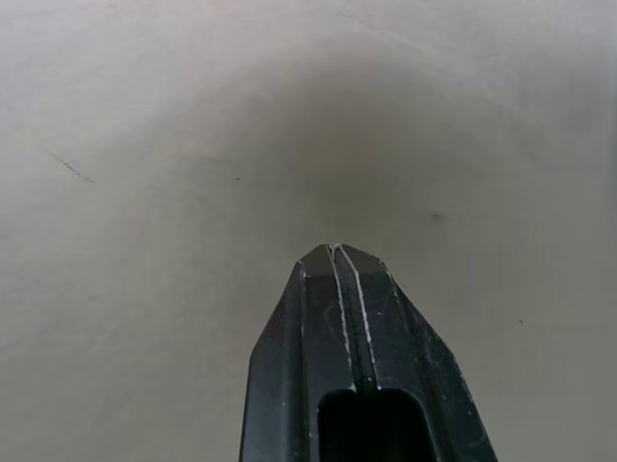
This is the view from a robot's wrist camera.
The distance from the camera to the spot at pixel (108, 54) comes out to 17 cm.
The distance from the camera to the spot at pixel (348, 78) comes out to 20 cm.
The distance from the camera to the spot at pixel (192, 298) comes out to 12 cm.
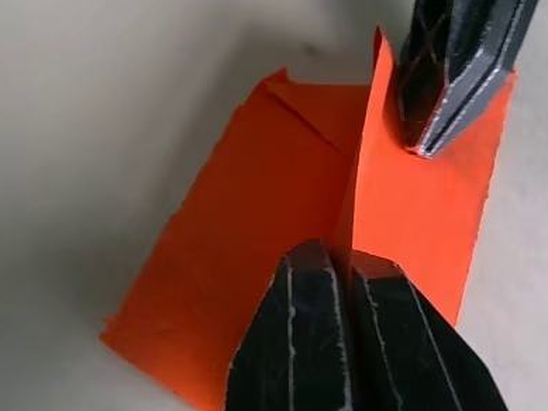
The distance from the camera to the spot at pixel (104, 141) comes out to 11 cm.
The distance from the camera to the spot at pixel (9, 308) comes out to 9 cm.
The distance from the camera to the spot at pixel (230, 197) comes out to 12 cm.
